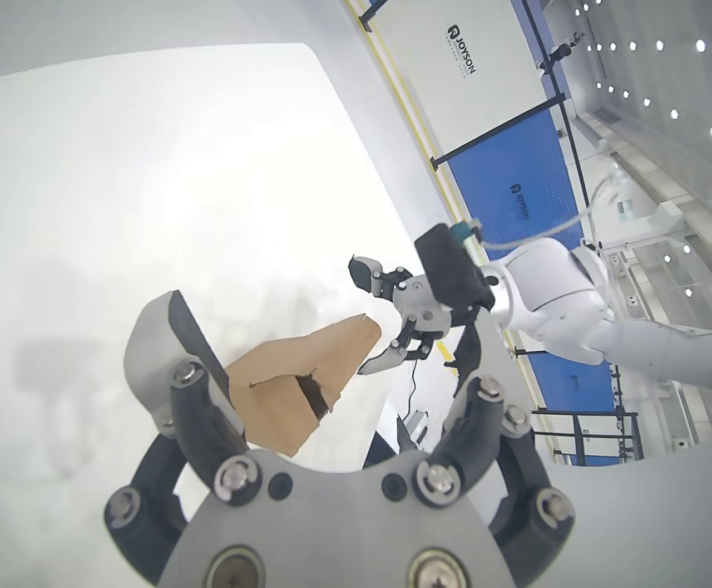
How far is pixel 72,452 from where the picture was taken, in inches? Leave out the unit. 7.2
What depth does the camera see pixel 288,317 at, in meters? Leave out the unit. 0.360
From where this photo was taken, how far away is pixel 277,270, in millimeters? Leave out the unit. 360
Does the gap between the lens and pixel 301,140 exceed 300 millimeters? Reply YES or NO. YES
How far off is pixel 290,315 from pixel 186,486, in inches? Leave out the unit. 8.3
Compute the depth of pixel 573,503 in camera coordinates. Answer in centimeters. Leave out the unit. 32.3
